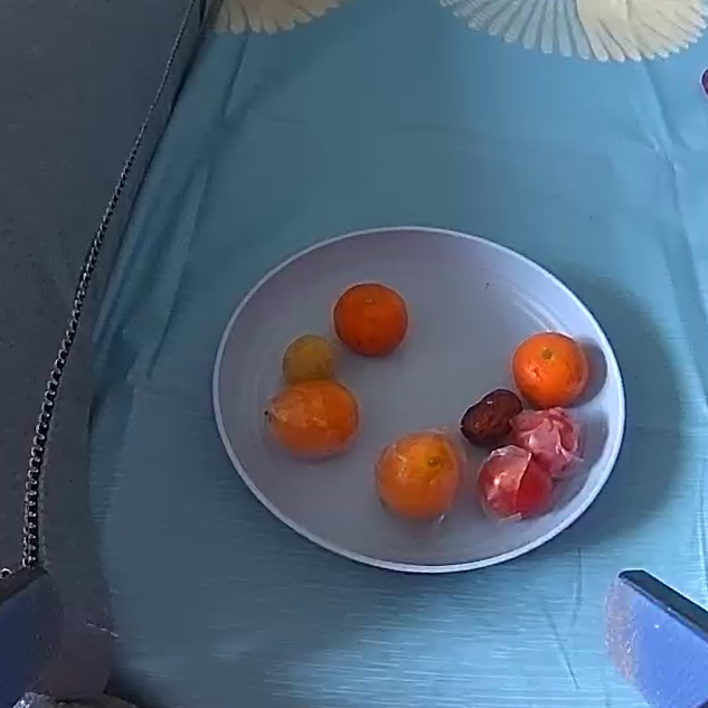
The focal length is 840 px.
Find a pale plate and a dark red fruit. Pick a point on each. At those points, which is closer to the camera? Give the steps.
Pale plate: pixel (478, 298), depth ≈ 44.0 cm
Dark red fruit: pixel (484, 423), depth ≈ 38.7 cm
Depths: 38.7 < 44.0
Answer: dark red fruit
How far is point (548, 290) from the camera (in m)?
0.428
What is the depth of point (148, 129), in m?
0.497
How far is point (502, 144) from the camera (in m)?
0.531
